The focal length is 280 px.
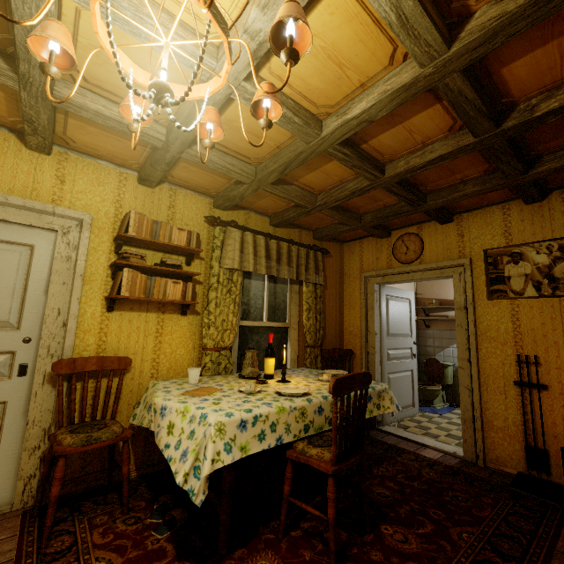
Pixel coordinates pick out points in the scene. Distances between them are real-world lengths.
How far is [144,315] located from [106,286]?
431 mm

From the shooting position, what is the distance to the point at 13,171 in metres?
2.27

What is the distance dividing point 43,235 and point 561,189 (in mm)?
4908

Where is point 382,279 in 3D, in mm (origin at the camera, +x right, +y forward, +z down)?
(1523, 4258, -33)

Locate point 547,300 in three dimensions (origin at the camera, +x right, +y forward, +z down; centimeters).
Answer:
(267, 283, 18)

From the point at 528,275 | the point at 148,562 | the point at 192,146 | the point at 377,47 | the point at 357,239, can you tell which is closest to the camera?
the point at 377,47

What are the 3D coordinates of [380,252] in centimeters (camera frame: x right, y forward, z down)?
(152, 436, -46)

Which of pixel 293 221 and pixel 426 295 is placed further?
pixel 426 295

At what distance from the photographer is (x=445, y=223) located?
12.0 feet

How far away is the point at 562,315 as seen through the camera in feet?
8.98

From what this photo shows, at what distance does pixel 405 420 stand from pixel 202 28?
5232 millimetres

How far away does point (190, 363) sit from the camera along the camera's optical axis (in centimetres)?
304

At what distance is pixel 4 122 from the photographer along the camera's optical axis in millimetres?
2209

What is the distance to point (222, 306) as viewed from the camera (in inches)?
125

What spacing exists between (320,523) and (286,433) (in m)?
0.76

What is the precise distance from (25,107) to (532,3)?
284 cm

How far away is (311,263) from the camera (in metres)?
4.07

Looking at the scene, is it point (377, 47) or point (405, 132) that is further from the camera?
point (405, 132)

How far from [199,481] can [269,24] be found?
2347 millimetres

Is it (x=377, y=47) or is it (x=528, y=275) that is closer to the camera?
(x=377, y=47)

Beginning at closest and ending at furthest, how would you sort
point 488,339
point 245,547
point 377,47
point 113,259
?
point 377,47, point 245,547, point 113,259, point 488,339

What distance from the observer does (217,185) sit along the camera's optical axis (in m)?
3.10

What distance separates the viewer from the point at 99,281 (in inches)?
101
